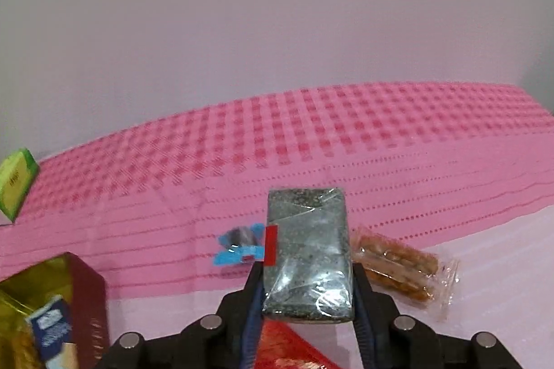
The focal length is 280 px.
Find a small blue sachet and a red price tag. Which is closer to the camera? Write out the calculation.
Small blue sachet: pixel (239, 245), depth: about 21.4 cm
Red price tag: pixel (271, 245), depth: about 11.3 cm
Comparison: 11.3 < 21.4
Closer to the camera: red price tag
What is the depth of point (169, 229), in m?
0.257
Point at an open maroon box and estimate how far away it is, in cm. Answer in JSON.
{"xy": [90, 298], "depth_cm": 17.6}
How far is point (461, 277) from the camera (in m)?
0.209
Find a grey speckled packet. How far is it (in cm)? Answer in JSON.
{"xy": [307, 245], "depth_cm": 11.1}
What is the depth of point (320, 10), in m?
0.328
